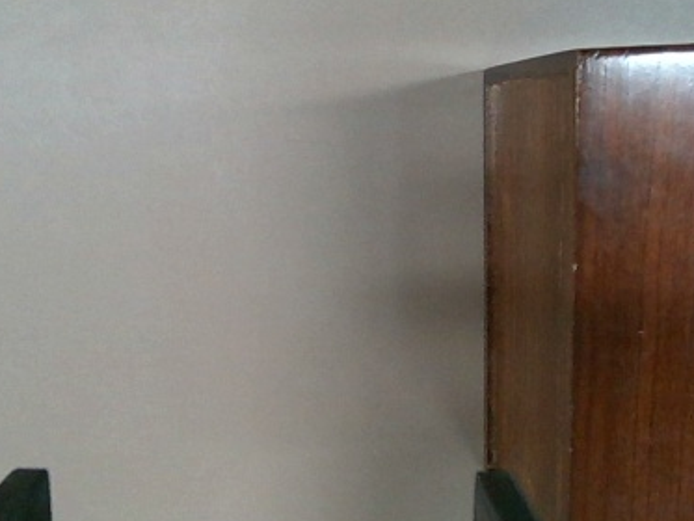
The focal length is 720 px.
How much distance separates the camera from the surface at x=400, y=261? Its depth is about 60.9 centimeters.
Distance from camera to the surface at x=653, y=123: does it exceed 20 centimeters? yes
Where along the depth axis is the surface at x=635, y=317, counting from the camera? 40.0 centimeters, roughly.
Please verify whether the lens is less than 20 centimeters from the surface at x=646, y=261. no
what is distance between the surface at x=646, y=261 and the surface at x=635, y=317 Roughly 3.1 centimeters.
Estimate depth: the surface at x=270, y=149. Close to 58.7 centimeters.
